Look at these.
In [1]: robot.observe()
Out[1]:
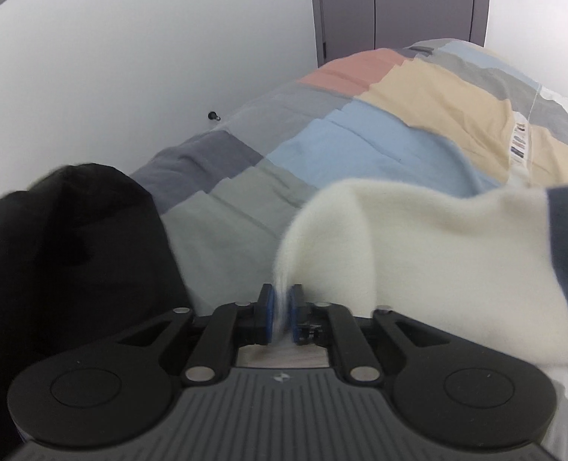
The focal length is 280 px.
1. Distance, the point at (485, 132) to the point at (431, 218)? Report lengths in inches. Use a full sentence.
The Euclidean distance from the point at (485, 132) to the point at (431, 218) measures 8.7 in.
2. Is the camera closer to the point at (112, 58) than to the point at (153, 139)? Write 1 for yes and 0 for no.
1
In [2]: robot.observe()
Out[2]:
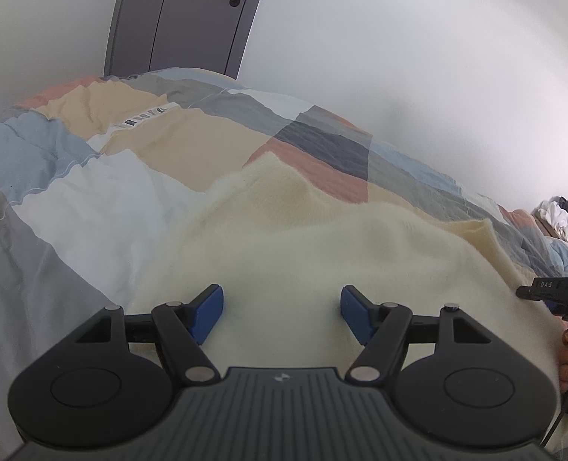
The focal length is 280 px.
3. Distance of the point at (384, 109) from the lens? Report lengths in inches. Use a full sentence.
The z-distance from the camera to the point at (384, 109) is 41.3 in.
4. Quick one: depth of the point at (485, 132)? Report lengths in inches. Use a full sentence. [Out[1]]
The point at (485, 132) has a depth from the camera of 11.3 in.
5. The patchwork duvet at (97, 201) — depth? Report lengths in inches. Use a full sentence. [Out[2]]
The distance from the camera to the patchwork duvet at (97, 201) is 8.4 in.
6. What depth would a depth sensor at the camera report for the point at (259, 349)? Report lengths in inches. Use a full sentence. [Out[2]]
The distance from the camera to the point at (259, 349) comes out to 5.8 in.
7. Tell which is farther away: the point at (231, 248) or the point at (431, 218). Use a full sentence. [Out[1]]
Given the point at (231, 248) and the point at (431, 218), the farther one from the lens is the point at (231, 248).
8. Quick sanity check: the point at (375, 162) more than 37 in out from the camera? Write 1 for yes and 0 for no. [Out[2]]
0
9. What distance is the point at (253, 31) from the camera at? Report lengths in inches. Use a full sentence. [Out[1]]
The distance from the camera to the point at (253, 31) comes out to 46.5 in.
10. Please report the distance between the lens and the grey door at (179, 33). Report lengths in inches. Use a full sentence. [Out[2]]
The grey door at (179, 33) has a depth from the camera of 43.4 in.
